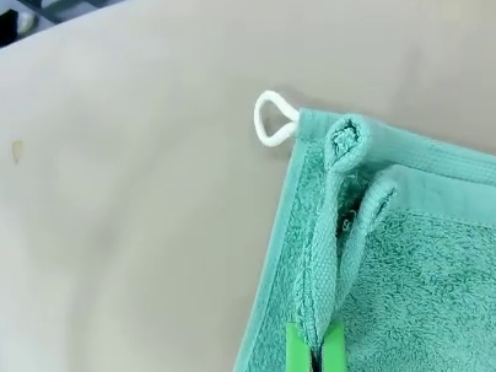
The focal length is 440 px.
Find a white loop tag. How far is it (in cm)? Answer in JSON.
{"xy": [273, 140], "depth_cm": 24.4}
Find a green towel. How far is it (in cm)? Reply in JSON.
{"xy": [461, 260], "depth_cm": 20.4}
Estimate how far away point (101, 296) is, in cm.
28.8
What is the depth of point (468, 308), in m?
0.199
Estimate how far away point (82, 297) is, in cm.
29.4
